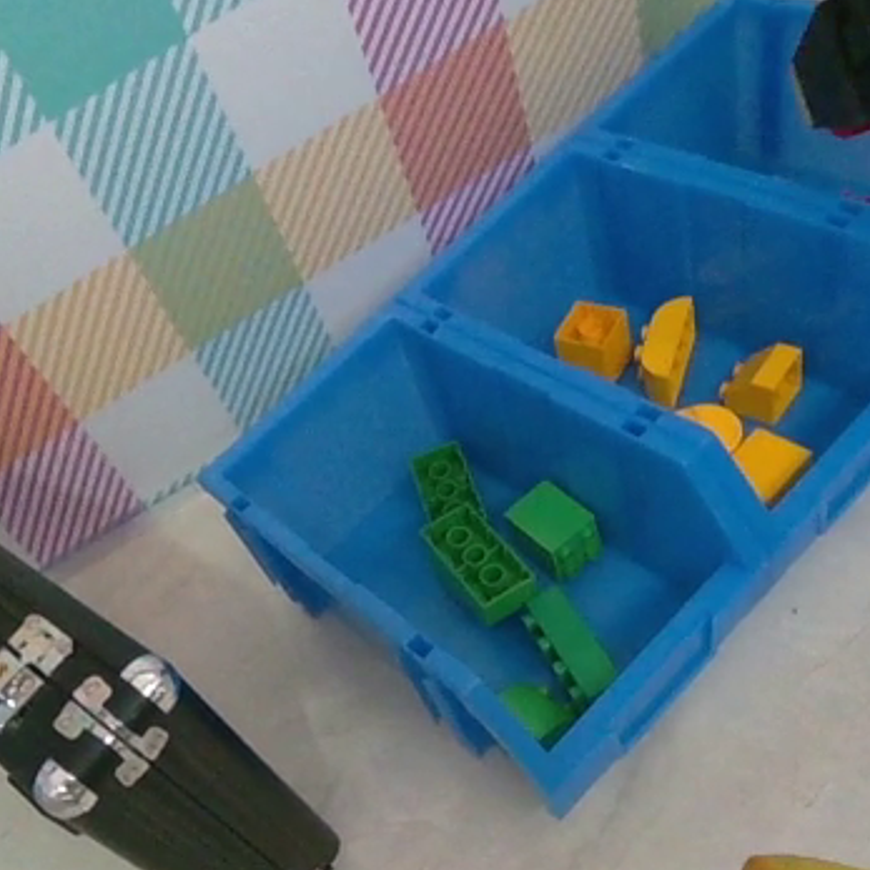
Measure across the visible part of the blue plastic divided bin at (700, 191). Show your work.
True size: about 24.9 cm
Edges: (517, 187), (859, 493)
Apparent size = sqrt((859 - 517)^2 + (493 - 187)^2) = 459 px
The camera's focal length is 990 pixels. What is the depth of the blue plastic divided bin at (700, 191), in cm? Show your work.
Depth = focal length * true size / apparent size = 990 * 24.9 / 459 = 53.7 cm
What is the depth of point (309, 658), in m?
0.578
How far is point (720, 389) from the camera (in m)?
0.562
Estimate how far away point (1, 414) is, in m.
0.626
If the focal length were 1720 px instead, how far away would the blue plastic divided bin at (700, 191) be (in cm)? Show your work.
Depth = focal length * true size / apparent size = 1720 * 24.9 / 459 = 93.3 cm
